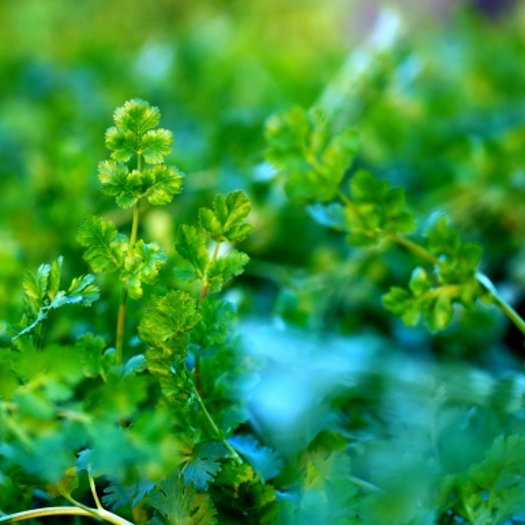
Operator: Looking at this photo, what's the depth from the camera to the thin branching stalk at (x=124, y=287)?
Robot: 44.5 cm
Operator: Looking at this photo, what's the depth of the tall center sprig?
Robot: 44.5 cm
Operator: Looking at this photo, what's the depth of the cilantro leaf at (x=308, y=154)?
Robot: 53.2 cm
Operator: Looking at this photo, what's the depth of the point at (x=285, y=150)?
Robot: 53.3 cm
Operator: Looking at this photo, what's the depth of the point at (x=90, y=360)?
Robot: 44.0 cm
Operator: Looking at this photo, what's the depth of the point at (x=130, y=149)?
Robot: 44.5 cm
